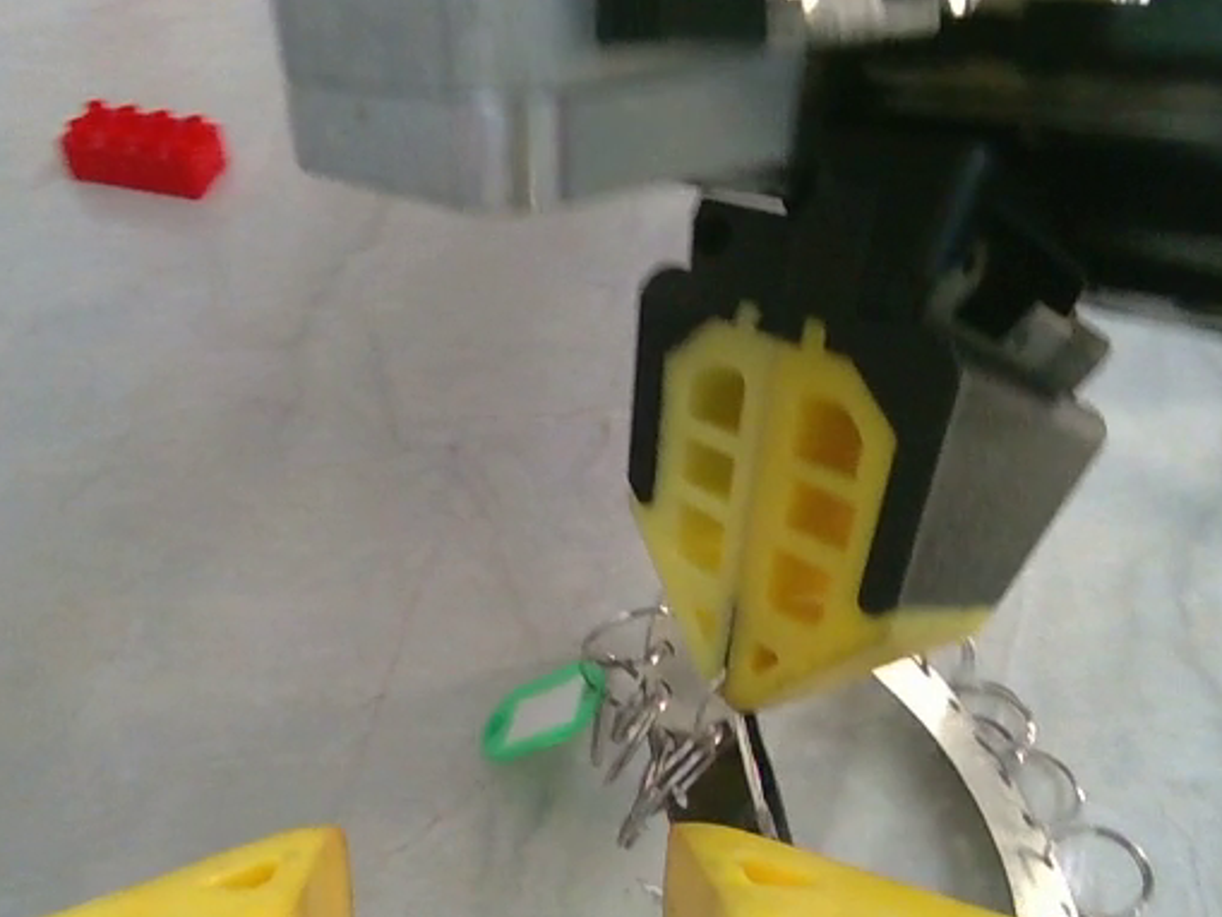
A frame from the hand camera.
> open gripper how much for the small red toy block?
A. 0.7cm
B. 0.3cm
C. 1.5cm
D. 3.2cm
D
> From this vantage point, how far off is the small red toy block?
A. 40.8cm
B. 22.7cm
A
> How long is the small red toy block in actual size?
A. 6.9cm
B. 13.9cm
A
